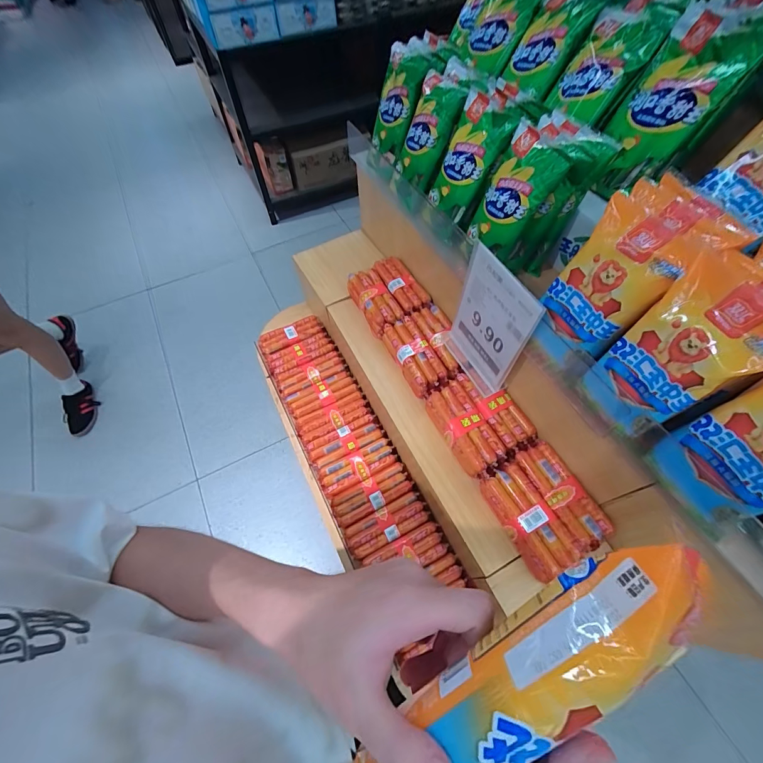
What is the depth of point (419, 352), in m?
0.690
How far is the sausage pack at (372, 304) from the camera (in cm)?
79.5
